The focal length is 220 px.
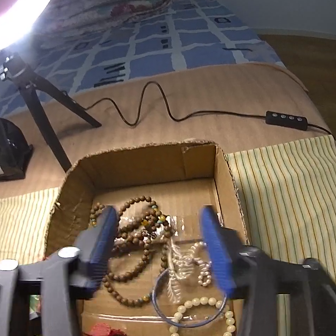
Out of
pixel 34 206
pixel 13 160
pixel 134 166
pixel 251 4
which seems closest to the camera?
pixel 134 166

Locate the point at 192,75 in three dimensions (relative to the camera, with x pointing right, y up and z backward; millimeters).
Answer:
(52, 189, -413)

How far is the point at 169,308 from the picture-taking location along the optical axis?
177 millimetres

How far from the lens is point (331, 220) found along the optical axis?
191 millimetres

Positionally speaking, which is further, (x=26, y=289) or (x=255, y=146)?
(x=255, y=146)

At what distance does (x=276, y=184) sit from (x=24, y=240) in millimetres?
344

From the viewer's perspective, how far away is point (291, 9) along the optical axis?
104.5 centimetres

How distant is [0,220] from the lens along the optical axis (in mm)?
272

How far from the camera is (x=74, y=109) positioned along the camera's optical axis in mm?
323

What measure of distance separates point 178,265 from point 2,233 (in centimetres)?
27.7

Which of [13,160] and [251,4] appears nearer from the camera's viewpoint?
[13,160]

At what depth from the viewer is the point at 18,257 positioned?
23.1cm

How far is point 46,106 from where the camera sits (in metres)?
0.461

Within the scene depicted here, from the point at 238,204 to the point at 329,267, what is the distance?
0.139 meters

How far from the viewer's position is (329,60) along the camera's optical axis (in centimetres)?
94.3

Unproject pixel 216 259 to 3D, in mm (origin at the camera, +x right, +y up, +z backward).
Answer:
(21, -40, -87)

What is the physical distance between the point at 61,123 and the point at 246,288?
438mm
